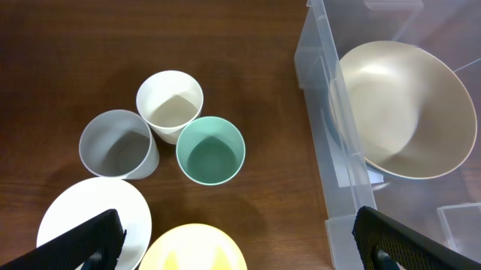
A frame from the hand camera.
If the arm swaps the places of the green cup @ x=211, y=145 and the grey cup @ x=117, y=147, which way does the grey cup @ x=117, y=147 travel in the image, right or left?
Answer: Right
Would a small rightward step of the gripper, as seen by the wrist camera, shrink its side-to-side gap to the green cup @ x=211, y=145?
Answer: No
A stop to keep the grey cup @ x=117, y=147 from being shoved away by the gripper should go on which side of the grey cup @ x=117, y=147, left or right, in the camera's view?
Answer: Left
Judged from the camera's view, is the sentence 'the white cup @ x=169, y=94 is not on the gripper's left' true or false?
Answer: False
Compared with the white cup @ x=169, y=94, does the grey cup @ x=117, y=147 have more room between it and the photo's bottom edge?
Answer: No
